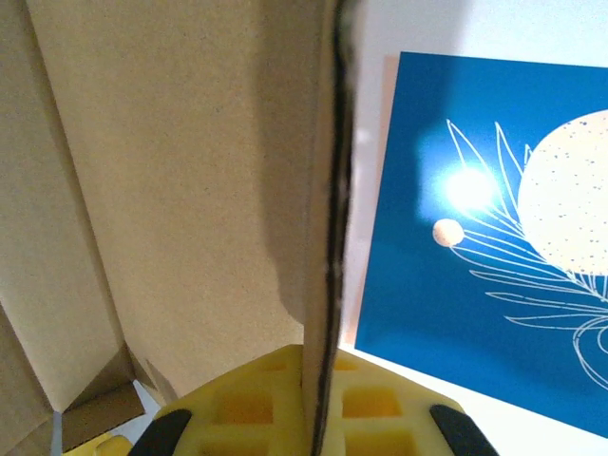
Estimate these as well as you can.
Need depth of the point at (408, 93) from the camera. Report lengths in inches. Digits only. 15.5
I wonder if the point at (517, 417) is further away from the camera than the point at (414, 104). yes
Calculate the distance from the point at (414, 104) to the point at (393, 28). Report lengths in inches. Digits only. 3.1
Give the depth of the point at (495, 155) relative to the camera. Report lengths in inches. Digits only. 15.2
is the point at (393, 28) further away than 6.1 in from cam yes
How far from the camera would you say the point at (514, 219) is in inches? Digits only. 15.9
